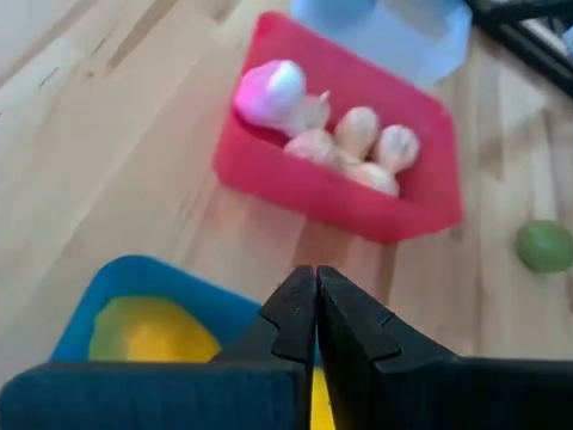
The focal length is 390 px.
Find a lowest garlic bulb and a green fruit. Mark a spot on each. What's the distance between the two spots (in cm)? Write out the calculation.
Lowest garlic bulb: pixel (395, 148), depth ≈ 33.2 cm
Green fruit: pixel (547, 246), depth ≈ 37.3 cm
Offset across the image ≈ 18.3 cm
Depth offset = 37.3 - 33.2 = 4.1 cm
Distance = √(offset across the image² + depth offset²) = √(18.3² + 4.1²) = 18.8 cm
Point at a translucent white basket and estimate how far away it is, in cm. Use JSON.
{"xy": [406, 34], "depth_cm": 37.5}
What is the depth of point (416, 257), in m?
0.337
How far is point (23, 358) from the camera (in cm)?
19.3
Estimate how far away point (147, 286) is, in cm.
18.3
